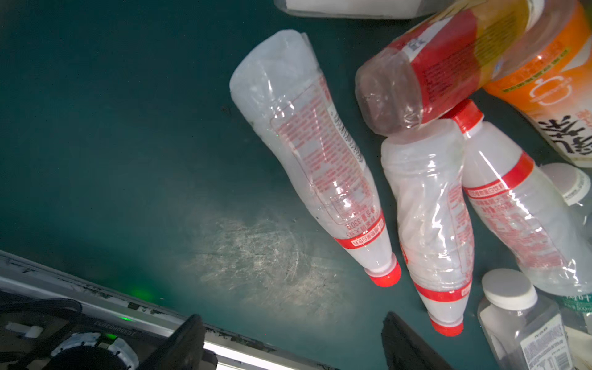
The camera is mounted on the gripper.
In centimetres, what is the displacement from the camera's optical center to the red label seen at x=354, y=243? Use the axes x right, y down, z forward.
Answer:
(4.7, 3.0, 15.7)
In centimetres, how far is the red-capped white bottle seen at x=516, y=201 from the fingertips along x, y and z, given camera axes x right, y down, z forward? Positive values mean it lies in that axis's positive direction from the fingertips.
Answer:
(18.1, -5.2, 7.1)
